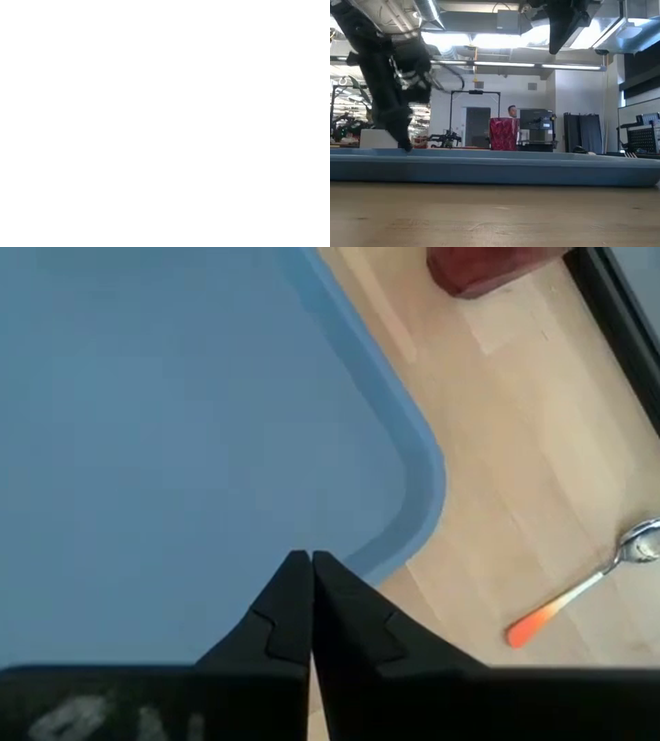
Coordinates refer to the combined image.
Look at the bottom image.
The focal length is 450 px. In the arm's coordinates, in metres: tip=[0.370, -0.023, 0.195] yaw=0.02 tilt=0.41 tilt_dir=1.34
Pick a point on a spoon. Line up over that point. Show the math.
Spoon: pixel (656, 539)
Going straight down, the gripper lands at: (253, 530)
Offset right in the picture ≈ 0.331 m
Offset up in the picture ≈ -0.009 m
Picture right, in the arm's axes = (cos(yaw), sin(yaw)) = (cos(0.02), sin(0.02)) = (1.000, 0.020)
Picture up, in the arm's axes = (-sin(yaw), cos(yaw)) = (-0.020, 1.000)
Move = offset right · picture right + offset up · picture up = 0.331 · (1.000, 0.020) + (-0.009) · (-0.020, 1.000) = (0.331, -0.002) m
Goal = tip + move = (0.370, -0.023) + (0.331, -0.002) = (0.701, -0.025) m
Distance to move = √(0.331² + (-0.002)²) = 0.331 m
Lined up before moving (within 0.02 m)? 0.331 ≥ 0.02, so no
